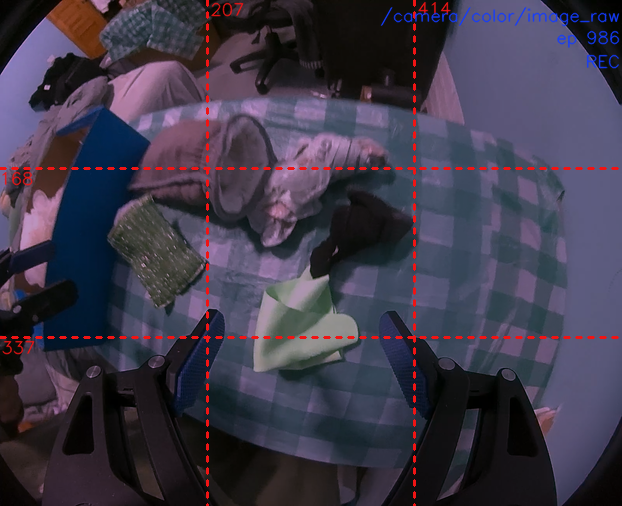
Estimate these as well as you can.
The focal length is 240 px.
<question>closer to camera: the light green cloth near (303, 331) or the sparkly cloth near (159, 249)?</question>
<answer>light green cloth</answer>
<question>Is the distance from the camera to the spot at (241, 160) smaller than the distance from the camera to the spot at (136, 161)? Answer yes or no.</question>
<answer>yes</answer>
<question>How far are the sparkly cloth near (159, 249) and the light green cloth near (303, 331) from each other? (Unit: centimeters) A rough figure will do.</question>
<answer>17</answer>
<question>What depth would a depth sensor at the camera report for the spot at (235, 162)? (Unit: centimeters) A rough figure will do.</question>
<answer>22</answer>
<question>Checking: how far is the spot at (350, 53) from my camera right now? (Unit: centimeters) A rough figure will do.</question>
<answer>71</answer>
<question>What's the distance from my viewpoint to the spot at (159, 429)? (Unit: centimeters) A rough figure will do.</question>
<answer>4</answer>
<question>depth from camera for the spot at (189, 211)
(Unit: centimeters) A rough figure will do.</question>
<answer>25</answer>
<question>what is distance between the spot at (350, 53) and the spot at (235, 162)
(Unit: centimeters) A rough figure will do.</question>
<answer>91</answer>
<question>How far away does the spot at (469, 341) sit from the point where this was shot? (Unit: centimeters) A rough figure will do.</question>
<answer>18</answer>
